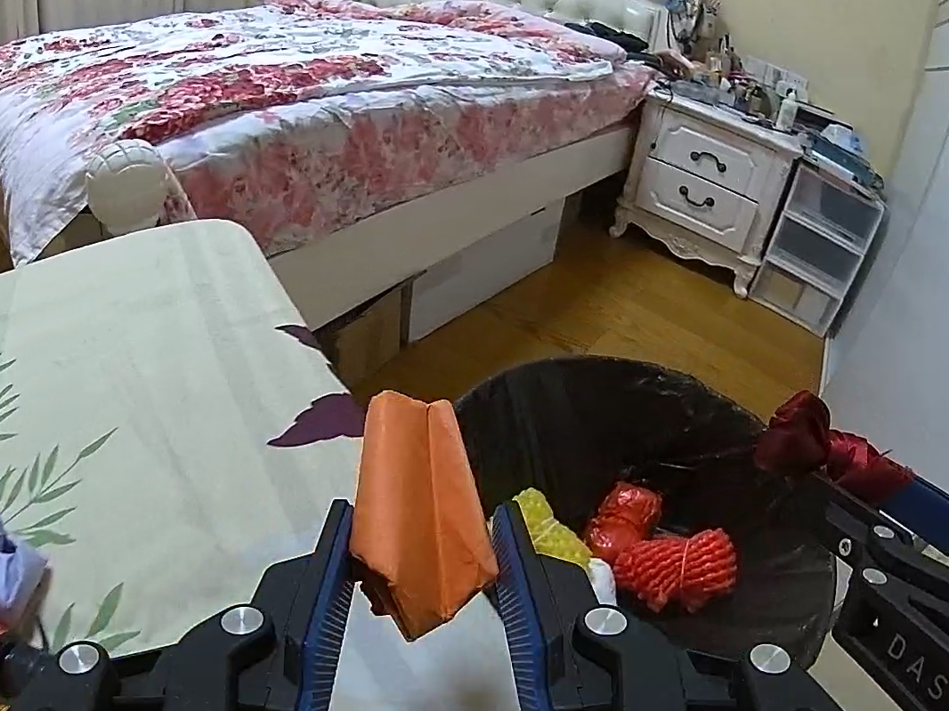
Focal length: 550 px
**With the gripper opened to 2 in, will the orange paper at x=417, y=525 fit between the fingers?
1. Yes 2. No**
1

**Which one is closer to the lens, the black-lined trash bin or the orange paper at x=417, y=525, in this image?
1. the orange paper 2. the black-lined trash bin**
1

